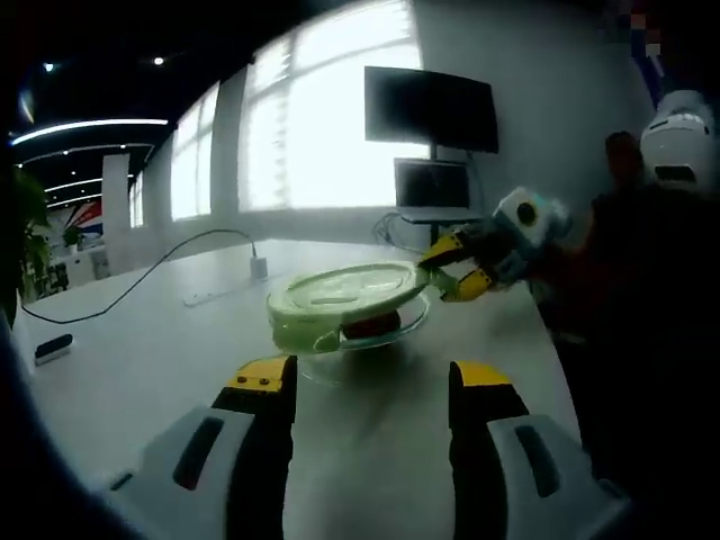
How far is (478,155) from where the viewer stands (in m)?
1.079

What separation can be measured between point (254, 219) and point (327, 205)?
2.786 feet

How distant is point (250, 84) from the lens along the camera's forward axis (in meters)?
1.871

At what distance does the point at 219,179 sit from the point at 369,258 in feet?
7.996

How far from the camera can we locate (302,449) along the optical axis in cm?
12.8

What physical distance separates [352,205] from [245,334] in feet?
4.540

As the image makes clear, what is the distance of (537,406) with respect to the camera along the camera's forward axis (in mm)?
143

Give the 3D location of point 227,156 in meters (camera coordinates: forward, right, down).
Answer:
(2.124, -1.561, -1.176)

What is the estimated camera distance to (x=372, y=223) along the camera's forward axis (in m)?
1.534

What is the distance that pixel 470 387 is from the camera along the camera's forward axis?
0.080 m

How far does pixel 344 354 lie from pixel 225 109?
3.242m

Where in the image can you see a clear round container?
(358, 341)

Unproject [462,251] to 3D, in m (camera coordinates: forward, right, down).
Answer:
(0.238, 0.100, -0.012)

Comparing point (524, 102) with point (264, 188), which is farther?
point (264, 188)

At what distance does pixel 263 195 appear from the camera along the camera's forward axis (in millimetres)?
1935

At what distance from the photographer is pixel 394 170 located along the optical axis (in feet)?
3.263

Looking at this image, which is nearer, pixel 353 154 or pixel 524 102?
pixel 524 102

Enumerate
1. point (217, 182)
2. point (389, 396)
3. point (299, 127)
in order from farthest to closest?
1. point (217, 182)
2. point (299, 127)
3. point (389, 396)

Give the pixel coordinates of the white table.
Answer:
[146, 360]
